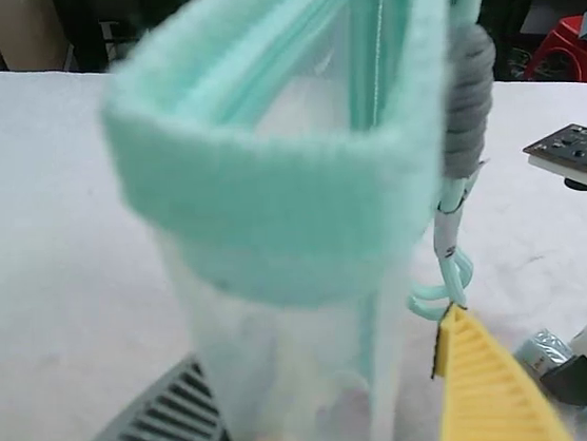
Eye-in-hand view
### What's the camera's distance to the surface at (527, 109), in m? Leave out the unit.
0.464

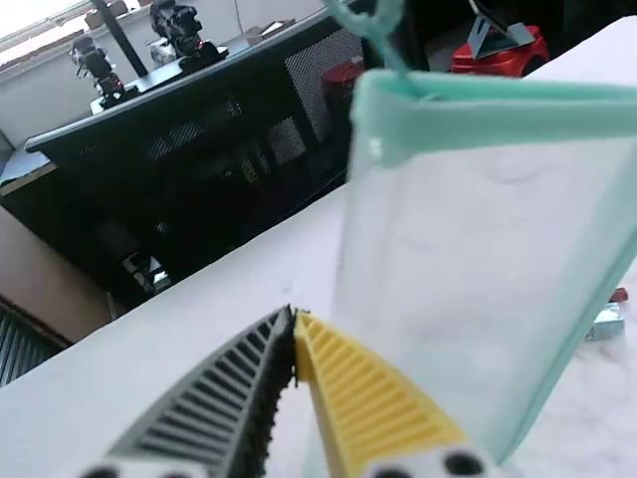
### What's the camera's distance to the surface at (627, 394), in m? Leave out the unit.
0.247

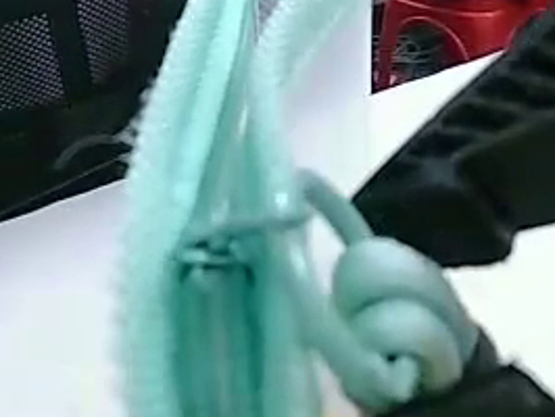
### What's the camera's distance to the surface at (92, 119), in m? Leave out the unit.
0.670

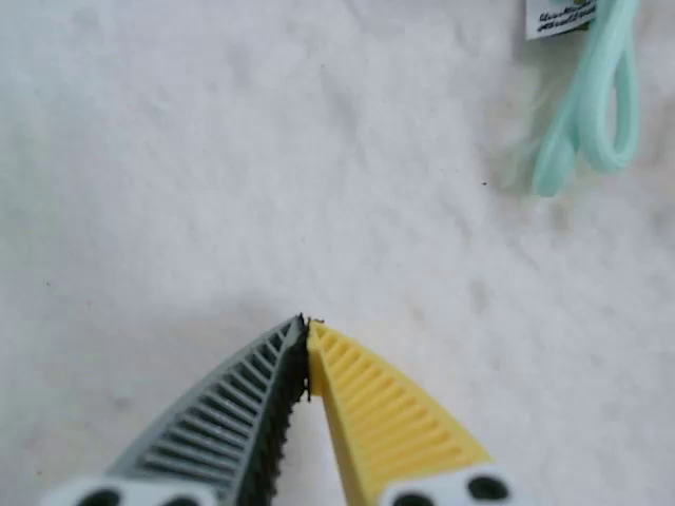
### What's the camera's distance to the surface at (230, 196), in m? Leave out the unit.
0.153

